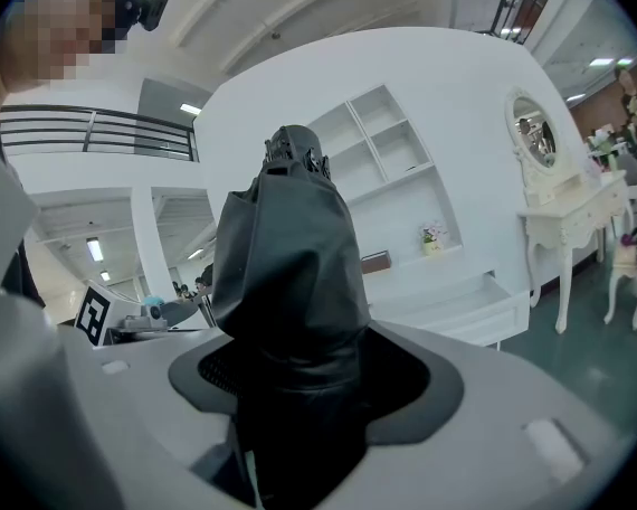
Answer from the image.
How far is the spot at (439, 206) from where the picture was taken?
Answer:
0.98 meters.
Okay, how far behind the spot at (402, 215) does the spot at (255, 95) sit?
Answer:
0.20 meters.
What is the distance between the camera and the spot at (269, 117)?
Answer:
1.31 meters.
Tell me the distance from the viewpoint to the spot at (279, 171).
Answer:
0.08 meters.
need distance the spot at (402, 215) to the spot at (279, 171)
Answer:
1.23 meters.
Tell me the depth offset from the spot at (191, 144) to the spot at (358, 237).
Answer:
-0.68 meters.
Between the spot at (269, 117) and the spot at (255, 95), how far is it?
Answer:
0.44 meters.
